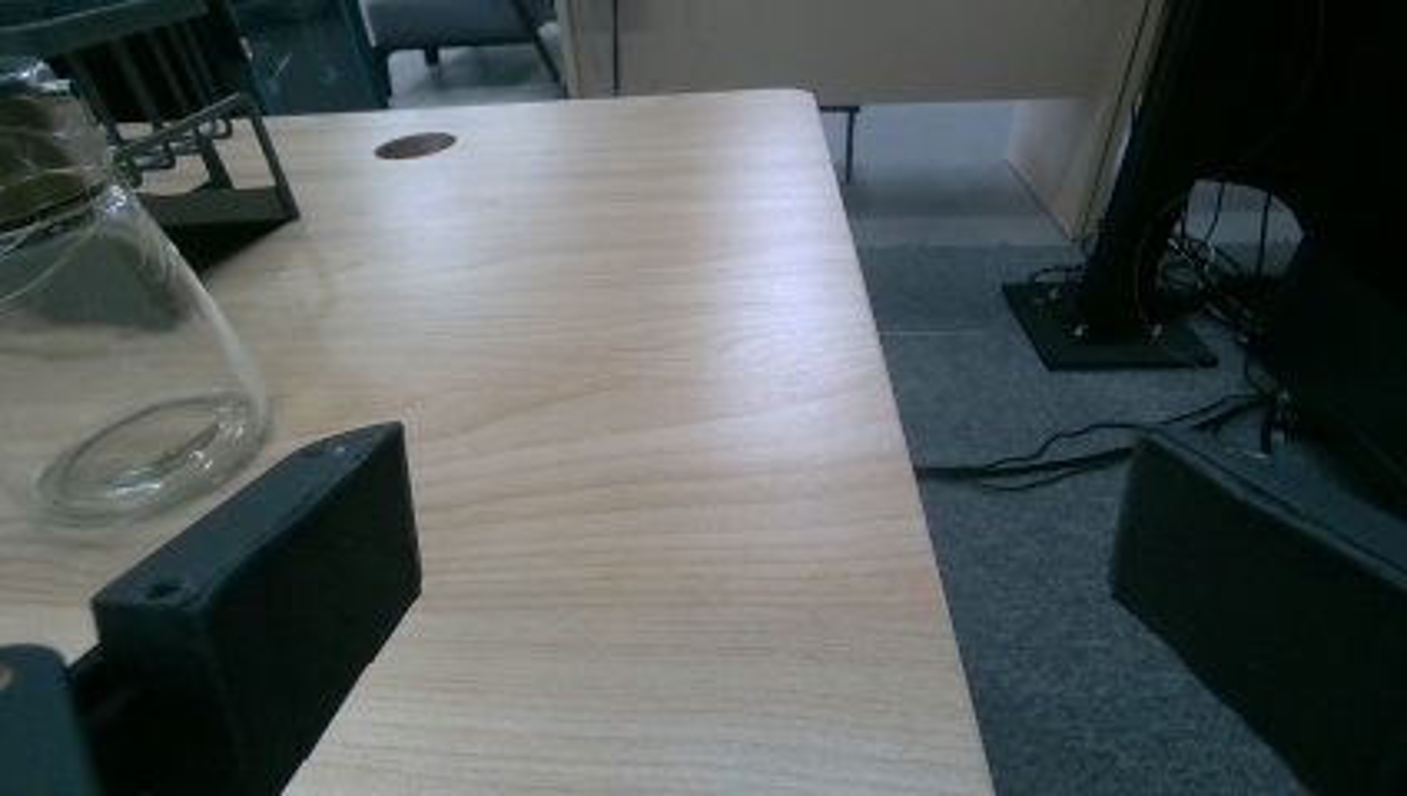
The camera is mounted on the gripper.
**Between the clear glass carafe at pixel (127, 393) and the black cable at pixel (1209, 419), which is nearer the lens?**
the clear glass carafe

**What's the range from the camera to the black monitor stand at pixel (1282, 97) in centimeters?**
106.2 cm

